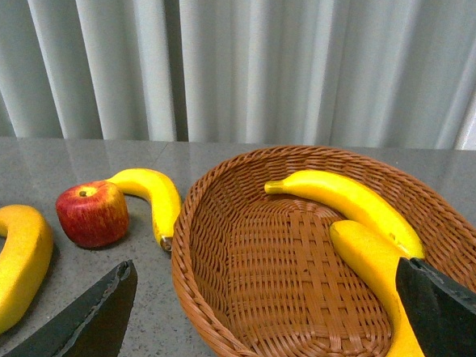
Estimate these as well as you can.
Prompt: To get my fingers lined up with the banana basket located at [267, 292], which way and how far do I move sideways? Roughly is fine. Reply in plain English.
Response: The side-to-side move that centers the gripper on the banana basket located at [267, 292] is 2 centimeters to the right.

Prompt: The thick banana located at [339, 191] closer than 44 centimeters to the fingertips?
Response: Yes.

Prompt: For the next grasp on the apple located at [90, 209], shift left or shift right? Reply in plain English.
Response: Relative to the end effector, the apple located at [90, 209] falls on the left.

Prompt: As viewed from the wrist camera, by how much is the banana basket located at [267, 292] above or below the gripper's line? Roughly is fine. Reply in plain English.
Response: The vertical component of the banana basket located at [267, 292]'s offset from the gripper axis, in the wrist image, is 15 centimeters down.

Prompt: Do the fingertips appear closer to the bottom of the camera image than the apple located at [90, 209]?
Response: Yes.

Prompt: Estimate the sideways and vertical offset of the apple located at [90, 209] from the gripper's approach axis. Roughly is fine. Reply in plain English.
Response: To line the gripper up with the apple located at [90, 209] in its own frame, it should move 15 centimeters to the left and 11 centimeters down.

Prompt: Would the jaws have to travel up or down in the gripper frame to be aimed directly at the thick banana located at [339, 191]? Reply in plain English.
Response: To aim directly at the thick banana located at [339, 191], the end effector must shift, in its own frame, down.

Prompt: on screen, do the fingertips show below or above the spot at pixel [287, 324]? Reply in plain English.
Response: In the frame, the fingertips are above the spot at pixel [287, 324].

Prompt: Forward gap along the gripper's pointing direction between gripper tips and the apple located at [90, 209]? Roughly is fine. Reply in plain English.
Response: The remaining forward travel before the fingers are even with the apple located at [90, 209] is 20 centimeters.

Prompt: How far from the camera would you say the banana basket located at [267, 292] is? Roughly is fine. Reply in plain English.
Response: Judging by eye, the banana basket located at [267, 292] is 29 centimeters from the camera.

